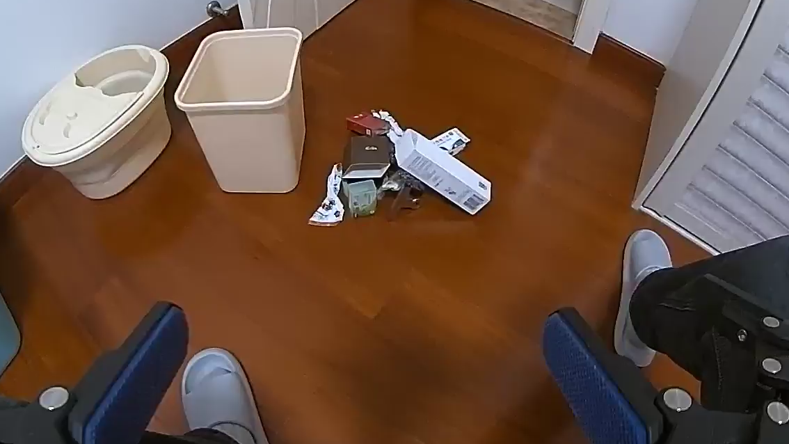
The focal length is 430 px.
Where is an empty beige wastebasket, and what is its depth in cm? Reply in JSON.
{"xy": [245, 108], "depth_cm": 67.8}
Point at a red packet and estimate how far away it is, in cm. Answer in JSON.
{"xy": [366, 123], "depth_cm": 96.0}
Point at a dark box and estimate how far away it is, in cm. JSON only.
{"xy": [366, 158], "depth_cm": 84.6}
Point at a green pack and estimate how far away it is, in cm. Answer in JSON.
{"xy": [360, 198], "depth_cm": 80.2}
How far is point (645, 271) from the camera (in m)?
0.65
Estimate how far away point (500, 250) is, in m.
0.78
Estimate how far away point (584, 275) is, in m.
0.74
